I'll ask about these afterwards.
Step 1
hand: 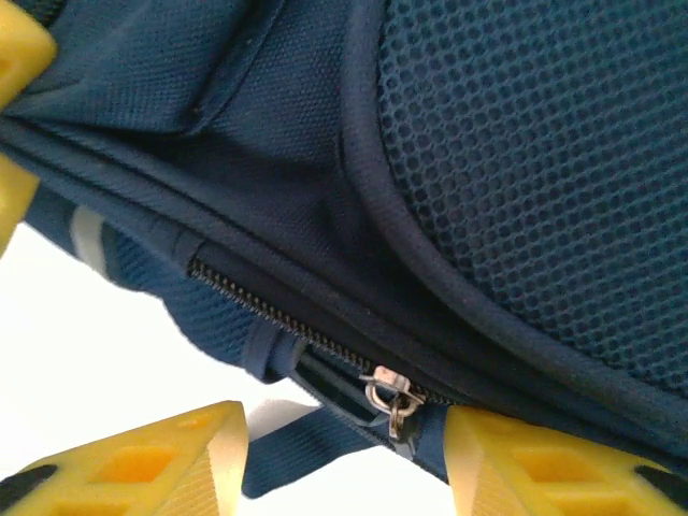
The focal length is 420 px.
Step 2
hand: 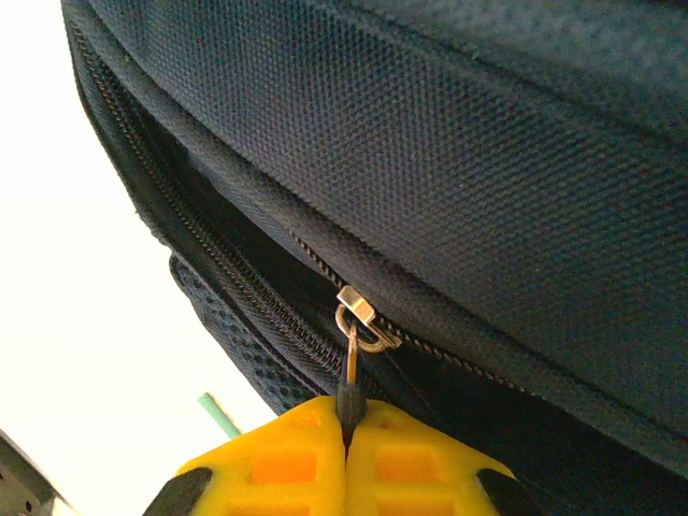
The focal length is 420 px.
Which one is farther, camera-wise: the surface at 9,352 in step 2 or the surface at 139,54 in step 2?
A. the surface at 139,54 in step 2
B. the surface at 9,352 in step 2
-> B
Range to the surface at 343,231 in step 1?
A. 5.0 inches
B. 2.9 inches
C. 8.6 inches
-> B
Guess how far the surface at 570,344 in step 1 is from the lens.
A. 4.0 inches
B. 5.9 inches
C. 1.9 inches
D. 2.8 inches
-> D
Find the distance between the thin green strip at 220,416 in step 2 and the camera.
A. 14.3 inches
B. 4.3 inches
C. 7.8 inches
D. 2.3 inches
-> C
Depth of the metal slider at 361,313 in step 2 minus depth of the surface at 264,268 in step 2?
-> -0.8 inches
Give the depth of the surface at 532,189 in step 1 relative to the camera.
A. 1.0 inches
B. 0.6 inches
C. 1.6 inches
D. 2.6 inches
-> D
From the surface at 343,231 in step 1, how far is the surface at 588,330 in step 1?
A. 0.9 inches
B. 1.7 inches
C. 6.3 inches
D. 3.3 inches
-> B
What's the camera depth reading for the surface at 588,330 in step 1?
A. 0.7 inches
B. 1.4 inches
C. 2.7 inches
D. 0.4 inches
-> C
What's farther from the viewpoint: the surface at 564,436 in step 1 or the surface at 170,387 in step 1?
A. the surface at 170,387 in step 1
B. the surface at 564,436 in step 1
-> A
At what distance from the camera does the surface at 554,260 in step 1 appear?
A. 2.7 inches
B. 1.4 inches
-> A
